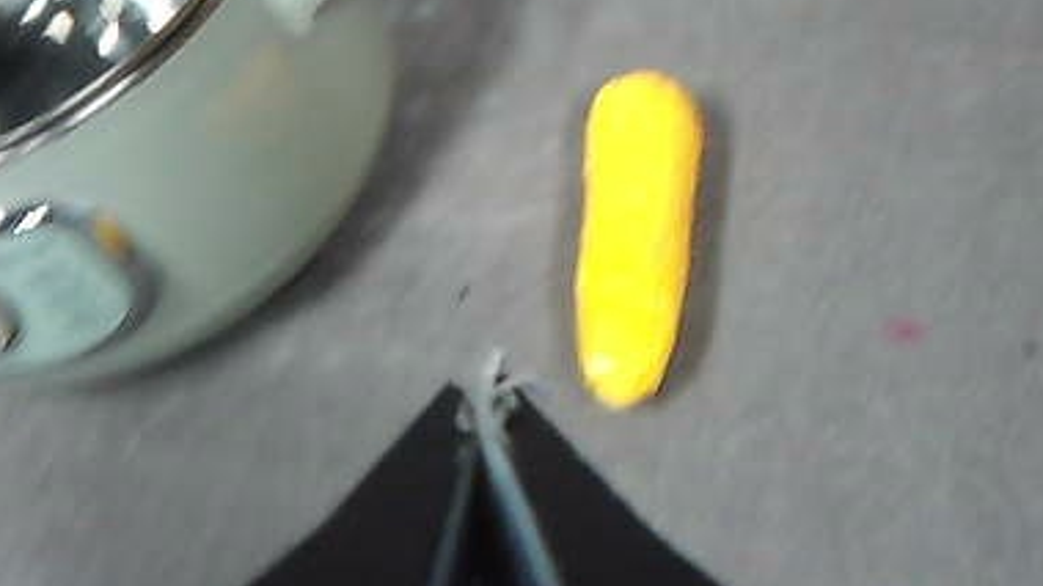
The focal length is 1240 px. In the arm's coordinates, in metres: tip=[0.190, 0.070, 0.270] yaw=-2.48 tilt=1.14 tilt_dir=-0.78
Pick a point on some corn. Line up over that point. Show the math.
Corn: at (639, 235)
Where the gripper would land: below the picture
Offset right in the picture ~ -0.009 m
Offset up in the picture ~ 0.208 m
Picture right, in the arm's axes = (cos(yaw), sin(yaw)) = (cos(-2.48), sin(-2.48)) = (-0.789, -0.614)
Picture up, in the arm's axes = (-sin(yaw), cos(yaw)) = (0.614, -0.789)
Move = offset right * picture right + offset up * picture up = -0.009 * (-0.789, -0.614) + 0.208 * (0.614, -0.789) = (0.135, -0.159) m
Target = tip + move = (0.190, 0.070) + (0.135, -0.159) = (0.325, -0.089) m
Distance to move = sqrt(0.135**2 + (-0.159)**2) = 0.209 m
Lined up to begin with (within 0.02 m)? 0.209 >= 0.02, so no
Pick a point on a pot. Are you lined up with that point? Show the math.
Pot: at (86, 177)
Where the gripper would land: below the picture
Offset right in the picture ~ -0.174 m
Offset up in the picture ~ 0.206 m
Picture right, in the arm's axes = (cos(yaw), sin(yaw)) = (cos(-2.48), sin(-2.48)) = (-0.789, -0.614)
Picture up, in the arm's axes = (-sin(yaw), cos(yaw)) = (0.614, -0.789)
Move = offset right * picture right + offset up * picture up = -0.174 * (-0.789, -0.614) + 0.206 * (0.614, -0.789) = (0.264, -0.056) m
Target = tip + move = (0.190, 0.070) + (0.264, -0.056) = (0.454, 0.014) m
Distance to move = sqrt(0.264**2 + (-0.056)**2) = 0.270 m
Lined up (within 0.02 m)? 0.270 >= 0.02, so no
